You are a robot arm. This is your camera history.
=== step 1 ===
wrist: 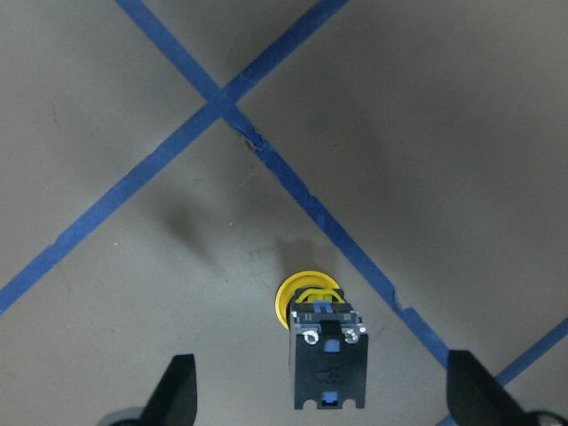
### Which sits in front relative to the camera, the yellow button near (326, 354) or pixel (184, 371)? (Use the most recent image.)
pixel (184, 371)

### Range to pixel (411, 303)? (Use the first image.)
24.4 cm

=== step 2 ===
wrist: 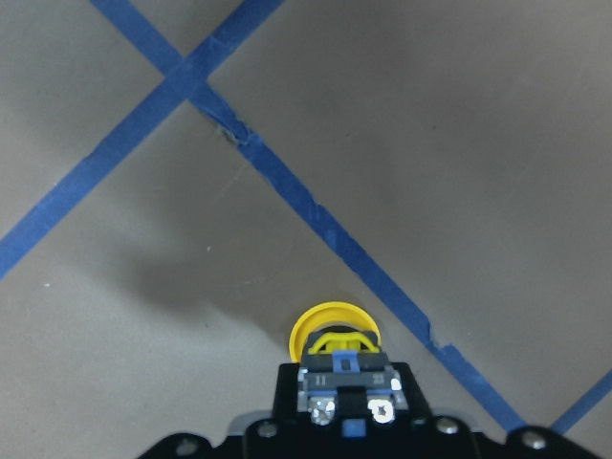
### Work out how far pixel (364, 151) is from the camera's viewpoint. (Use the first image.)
22.8 cm

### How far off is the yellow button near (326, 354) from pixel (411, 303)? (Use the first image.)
10.0 cm

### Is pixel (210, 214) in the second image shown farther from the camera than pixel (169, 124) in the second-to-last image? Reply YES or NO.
NO

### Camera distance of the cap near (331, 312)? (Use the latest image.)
18.7 cm

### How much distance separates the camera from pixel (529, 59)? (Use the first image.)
22.7 cm

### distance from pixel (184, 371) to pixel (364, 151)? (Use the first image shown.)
14.9 cm

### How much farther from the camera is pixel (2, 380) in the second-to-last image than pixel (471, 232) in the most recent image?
3.7 cm

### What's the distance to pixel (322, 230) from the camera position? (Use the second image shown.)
18.6 cm

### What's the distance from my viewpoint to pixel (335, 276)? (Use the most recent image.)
19.0 cm

